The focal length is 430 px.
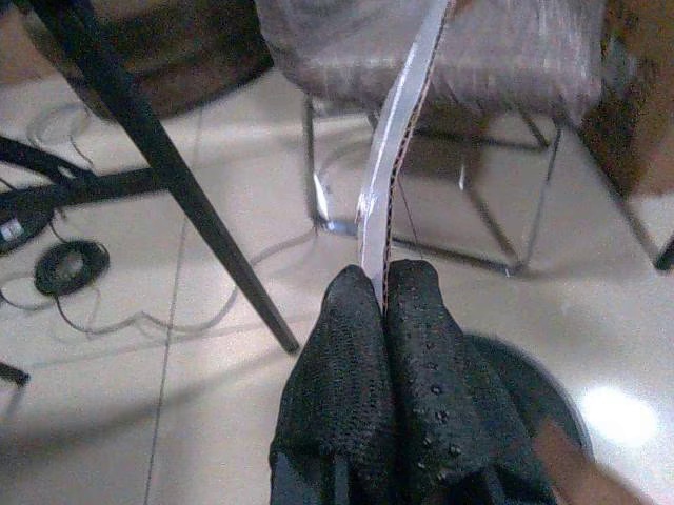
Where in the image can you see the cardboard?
(398, 159)

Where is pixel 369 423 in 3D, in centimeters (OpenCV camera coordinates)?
(0.4, 2.3, 5.7)

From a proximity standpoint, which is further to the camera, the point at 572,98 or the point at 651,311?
the point at 651,311

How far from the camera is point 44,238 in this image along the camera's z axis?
106.6 centimetres

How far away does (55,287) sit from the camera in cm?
95.7

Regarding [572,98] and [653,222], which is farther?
[653,222]

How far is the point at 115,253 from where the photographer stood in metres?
1.00

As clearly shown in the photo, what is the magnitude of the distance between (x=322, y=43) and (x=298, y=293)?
0.47m

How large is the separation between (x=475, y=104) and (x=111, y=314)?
32.31 inches

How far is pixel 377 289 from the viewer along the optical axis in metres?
0.08

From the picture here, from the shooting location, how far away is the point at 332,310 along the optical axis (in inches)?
2.95

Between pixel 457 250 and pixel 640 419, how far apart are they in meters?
0.41

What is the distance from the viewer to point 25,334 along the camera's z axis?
3.004 feet

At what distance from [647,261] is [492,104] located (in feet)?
1.64

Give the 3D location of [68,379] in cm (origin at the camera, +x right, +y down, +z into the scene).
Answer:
(-53.6, 25.2, 84.3)

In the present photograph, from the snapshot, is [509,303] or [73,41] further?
[509,303]

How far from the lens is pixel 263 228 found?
0.99 metres

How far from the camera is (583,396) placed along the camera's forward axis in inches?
27.34
